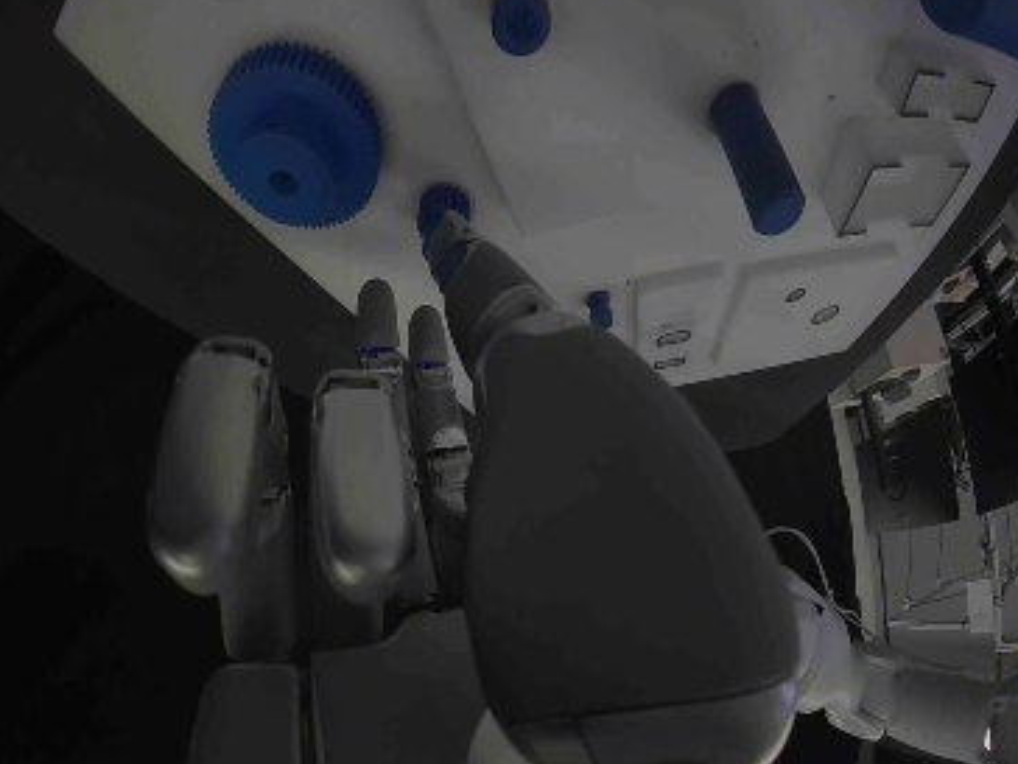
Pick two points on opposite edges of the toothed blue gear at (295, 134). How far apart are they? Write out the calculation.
True span ≈ 5.2 cm
Endpoints: (295, 43), (295, 225)
Apparent span = 225 − 43 = 182 px
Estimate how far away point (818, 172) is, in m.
0.124
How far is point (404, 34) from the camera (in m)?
0.089
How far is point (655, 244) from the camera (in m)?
0.174
